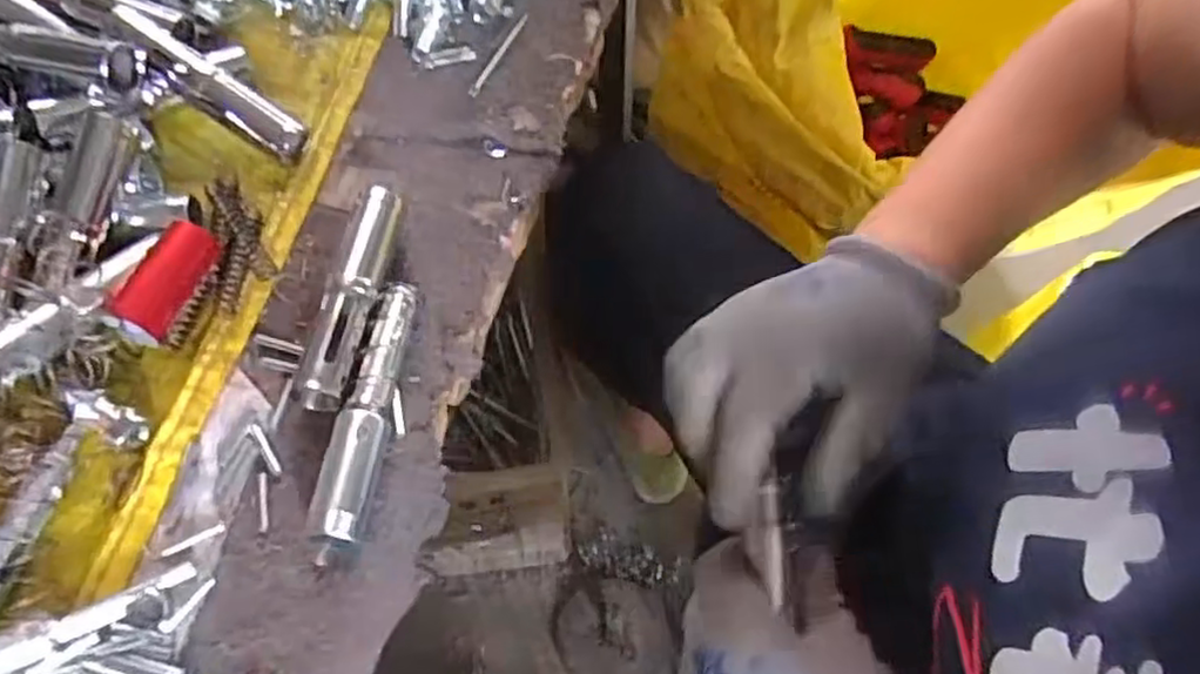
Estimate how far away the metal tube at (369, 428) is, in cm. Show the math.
Endpoints: (415, 288), (320, 537)
Real size ≈ 12.9 cm
Size in pixels = √((415 − 320)² + (537 − 288)²) = 267 px
Focal length ≈ 790 px
Depth = focal length × real size / size in pixels = 790 × 12.9 / 267 = 38.2 cm
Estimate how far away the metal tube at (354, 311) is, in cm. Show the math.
Endpoints: (388, 187), (311, 410)
Real size ≈ 12.4 cm
Size in pixels = √((388 − 311)² + (410 − 187)²) = 236 px
Depth = focal length × real size / size in pixels = 790 × 12.4 / 236 = 41.5 cm
